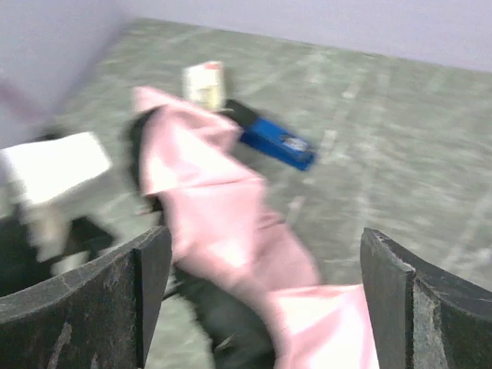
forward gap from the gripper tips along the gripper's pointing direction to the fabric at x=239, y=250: 14.0 centimetres
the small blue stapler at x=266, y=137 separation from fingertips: 41.2 centimetres
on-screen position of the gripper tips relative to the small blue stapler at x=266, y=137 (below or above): below
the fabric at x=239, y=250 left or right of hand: left
